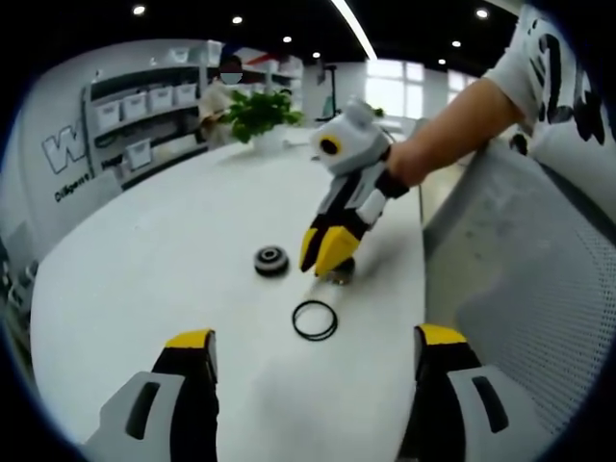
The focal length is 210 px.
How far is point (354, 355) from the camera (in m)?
0.16
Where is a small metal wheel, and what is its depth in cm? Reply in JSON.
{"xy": [270, 259], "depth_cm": 24.3}
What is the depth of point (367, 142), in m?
0.19
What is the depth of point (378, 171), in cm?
19.7
